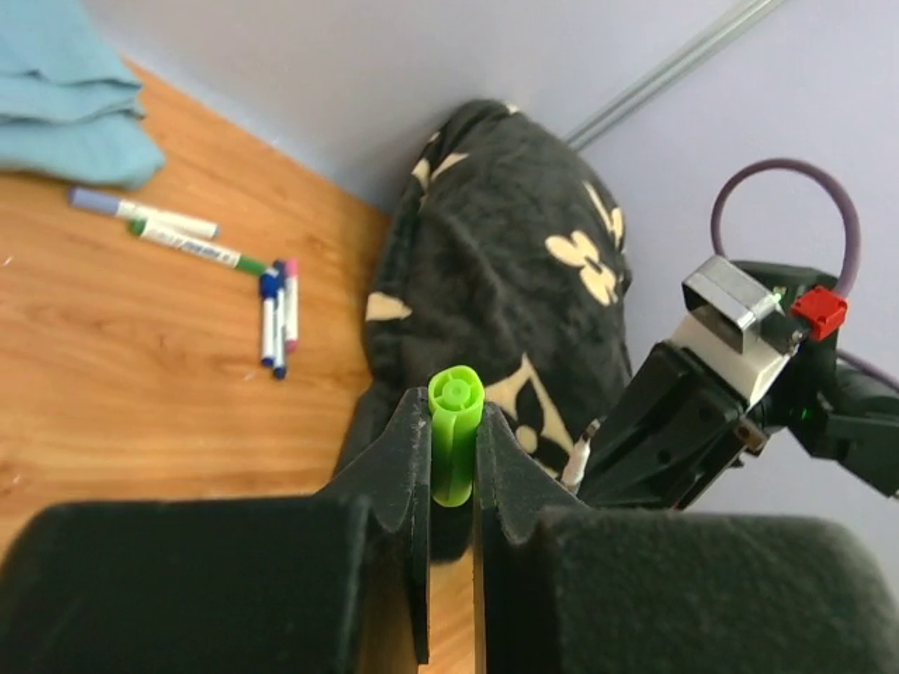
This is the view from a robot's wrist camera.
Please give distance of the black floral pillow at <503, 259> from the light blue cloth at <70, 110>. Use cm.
That's roughly 39.3 cm.
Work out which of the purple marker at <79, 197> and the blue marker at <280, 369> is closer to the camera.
It looks like the purple marker is nearer.
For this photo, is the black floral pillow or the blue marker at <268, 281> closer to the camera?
The blue marker is the nearer one.
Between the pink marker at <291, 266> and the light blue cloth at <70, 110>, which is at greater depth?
the pink marker
